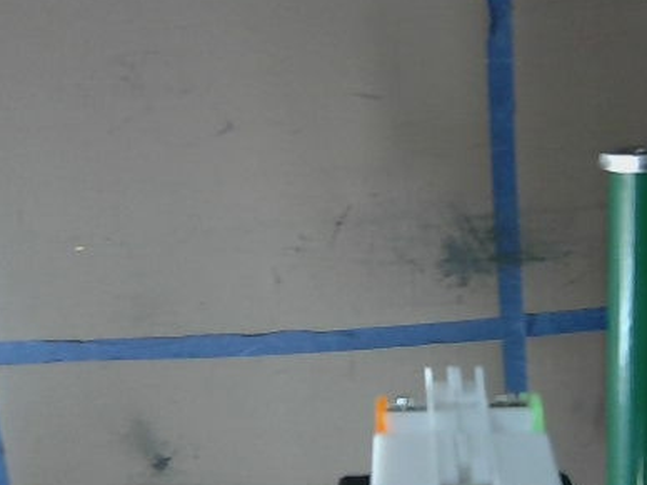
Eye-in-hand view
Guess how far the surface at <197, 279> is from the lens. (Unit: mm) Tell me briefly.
From where the picture was taken, the surface at <197, 279> is about 322 millimetres away.

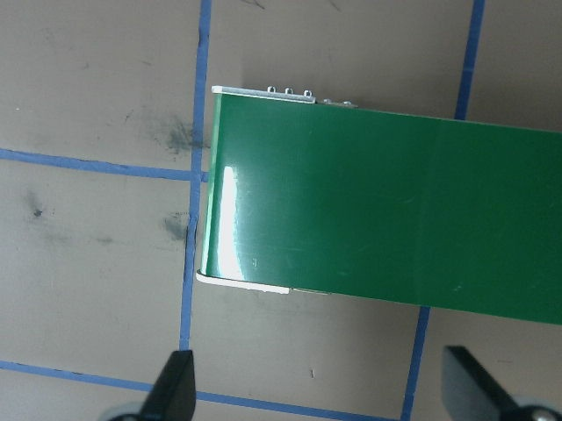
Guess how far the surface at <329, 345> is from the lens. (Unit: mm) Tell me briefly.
From where the picture was taken, the surface at <329, 345> is about 418 millimetres away.

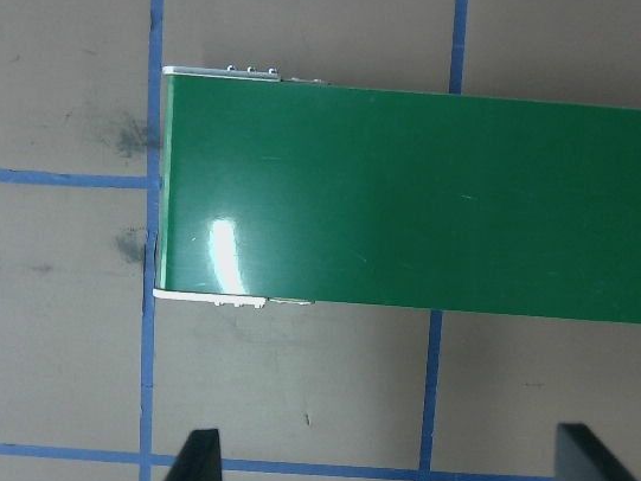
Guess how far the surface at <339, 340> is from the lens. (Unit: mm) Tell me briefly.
From where the picture was taken, the surface at <339, 340> is about 461 millimetres away.

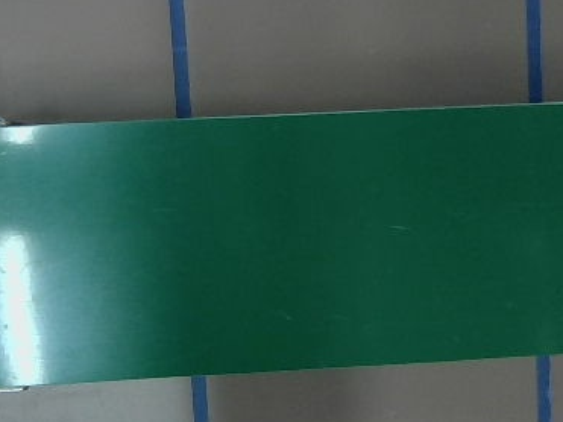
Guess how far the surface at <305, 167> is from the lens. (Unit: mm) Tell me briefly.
From where the picture was taken, the surface at <305, 167> is about 411 millimetres away.

